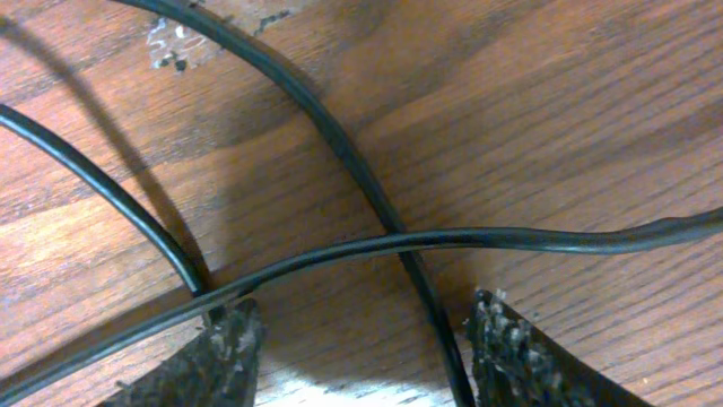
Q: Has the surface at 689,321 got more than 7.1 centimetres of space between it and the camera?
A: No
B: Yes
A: B
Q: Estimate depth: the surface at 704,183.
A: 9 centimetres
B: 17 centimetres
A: A
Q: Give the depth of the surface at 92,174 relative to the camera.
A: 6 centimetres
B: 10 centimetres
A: B
